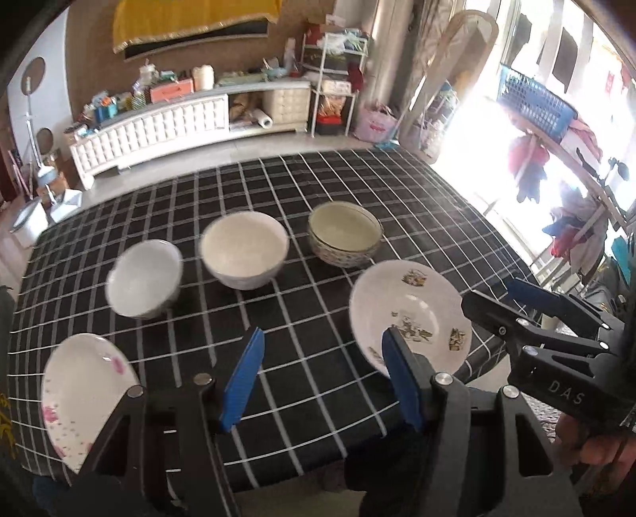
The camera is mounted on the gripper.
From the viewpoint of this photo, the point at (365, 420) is 9.1 in away.
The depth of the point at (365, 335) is 10.9 in.
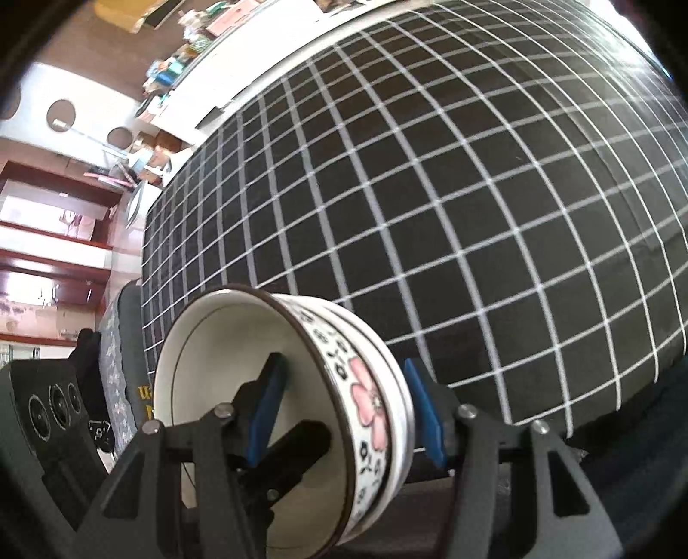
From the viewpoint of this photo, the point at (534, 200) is 6.8 in away.
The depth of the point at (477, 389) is 7.1 in.
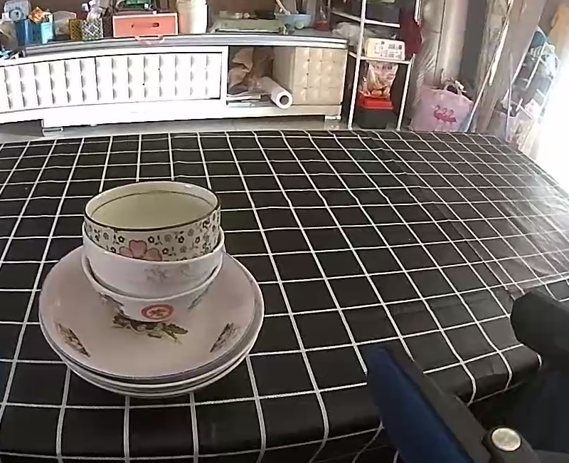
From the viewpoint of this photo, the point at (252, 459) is 12.1 in away.
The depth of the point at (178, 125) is 74.1 in.
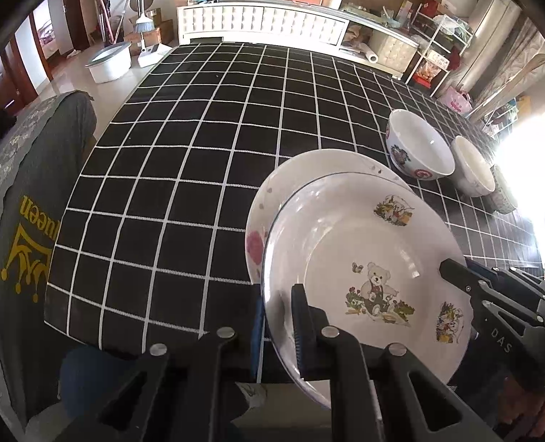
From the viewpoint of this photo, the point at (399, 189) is 6.5 in away.
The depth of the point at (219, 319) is 6.5 in.
